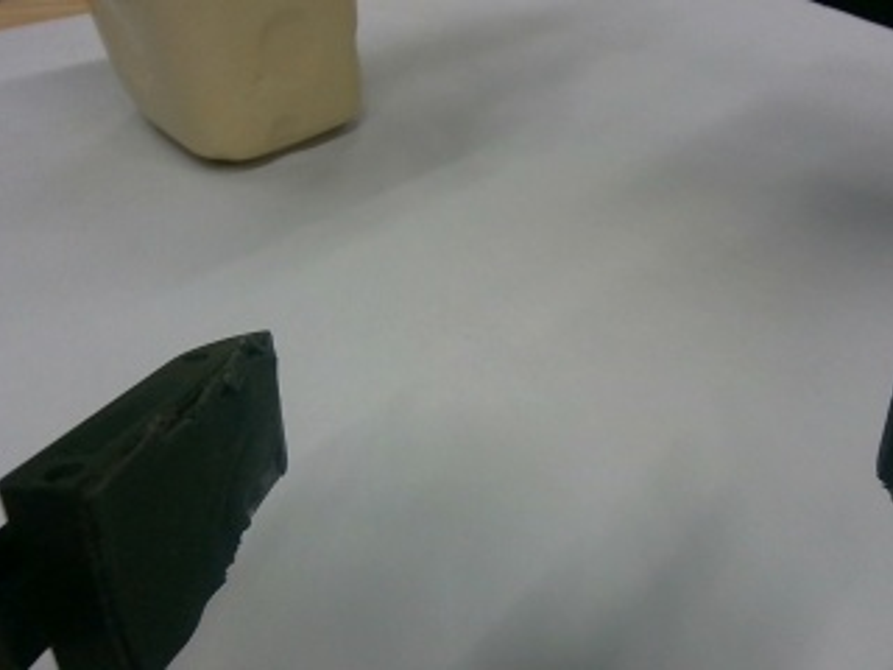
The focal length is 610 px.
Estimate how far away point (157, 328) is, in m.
0.194
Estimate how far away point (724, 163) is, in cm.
30.3
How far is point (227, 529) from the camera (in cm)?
7.4
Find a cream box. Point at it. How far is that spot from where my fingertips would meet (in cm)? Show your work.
Where the fingertips would meet: pixel (576, 375), depth ≈ 11.4 cm
Cream box: pixel (233, 71), depth ≈ 22.4 cm
Ahead = object depth - fingertip depth = 22.4 - 11.4 = 11.0 cm
Right of the fingertips ≈ -11.8 cm
Down from the fingertips ≈ -10.6 cm
Straight-line distance = √(ahead² + right² + down²) = √(11.0² + (-11.8)² + (-10.6)²) = 19.3 cm
